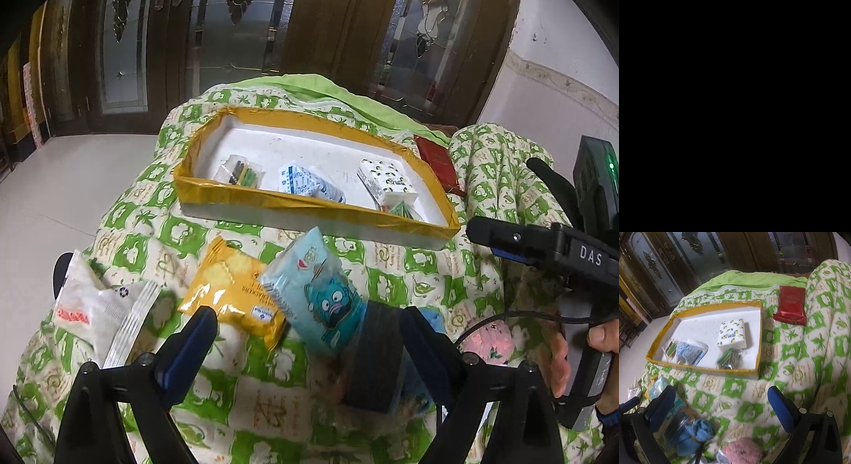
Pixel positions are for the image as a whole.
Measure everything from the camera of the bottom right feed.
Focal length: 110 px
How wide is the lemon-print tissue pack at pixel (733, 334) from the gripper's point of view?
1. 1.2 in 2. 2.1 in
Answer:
2
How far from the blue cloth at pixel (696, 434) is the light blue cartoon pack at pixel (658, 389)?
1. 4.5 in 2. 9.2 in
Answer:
1
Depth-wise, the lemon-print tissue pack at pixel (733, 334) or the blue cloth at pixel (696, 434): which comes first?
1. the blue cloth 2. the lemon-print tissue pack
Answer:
1
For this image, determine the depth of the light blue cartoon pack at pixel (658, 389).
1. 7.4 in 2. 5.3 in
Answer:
1
